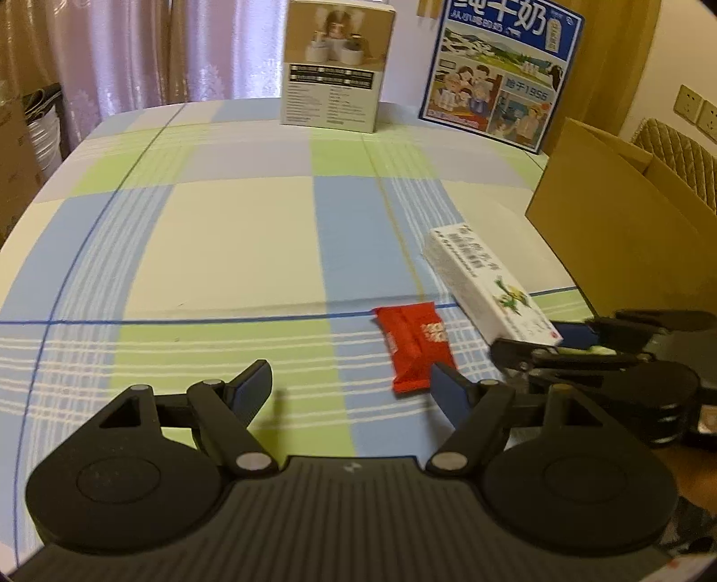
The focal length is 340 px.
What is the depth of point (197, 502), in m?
0.04
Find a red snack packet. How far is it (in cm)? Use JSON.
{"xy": [415, 345], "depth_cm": 19.3}
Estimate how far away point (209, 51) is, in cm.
94.5
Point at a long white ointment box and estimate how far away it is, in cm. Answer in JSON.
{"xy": [489, 291], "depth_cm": 20.1}
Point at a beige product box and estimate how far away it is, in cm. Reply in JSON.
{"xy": [336, 67], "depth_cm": 35.5}
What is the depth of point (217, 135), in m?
0.38
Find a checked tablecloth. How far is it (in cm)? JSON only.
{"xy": [242, 251], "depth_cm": 24.6}
